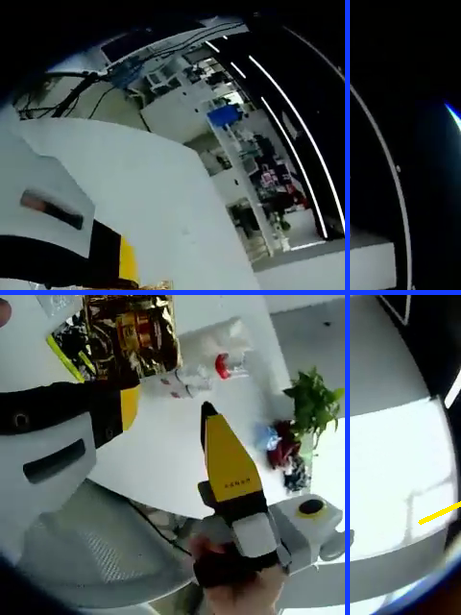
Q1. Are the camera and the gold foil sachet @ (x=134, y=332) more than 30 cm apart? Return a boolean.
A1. False

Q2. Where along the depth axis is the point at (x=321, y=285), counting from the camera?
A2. Estimated at 264.4 cm.

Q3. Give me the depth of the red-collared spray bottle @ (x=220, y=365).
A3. 32.1 cm.

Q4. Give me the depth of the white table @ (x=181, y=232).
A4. That's 53.4 cm.

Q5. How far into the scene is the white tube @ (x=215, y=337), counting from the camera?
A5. 29.3 cm or so.

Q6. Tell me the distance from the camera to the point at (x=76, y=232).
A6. It's about 4.9 cm away.

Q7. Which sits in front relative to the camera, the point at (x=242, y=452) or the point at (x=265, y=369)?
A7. The point at (x=242, y=452).

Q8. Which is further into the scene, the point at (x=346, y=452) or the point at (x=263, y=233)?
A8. Looks like the point at (x=263, y=233).

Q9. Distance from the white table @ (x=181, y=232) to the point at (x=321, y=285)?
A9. It comes to 261.3 cm.

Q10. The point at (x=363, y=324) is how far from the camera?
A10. The point at (x=363, y=324) sits about 278.2 cm away.

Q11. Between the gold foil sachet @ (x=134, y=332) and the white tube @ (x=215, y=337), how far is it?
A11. About 18.0 cm.

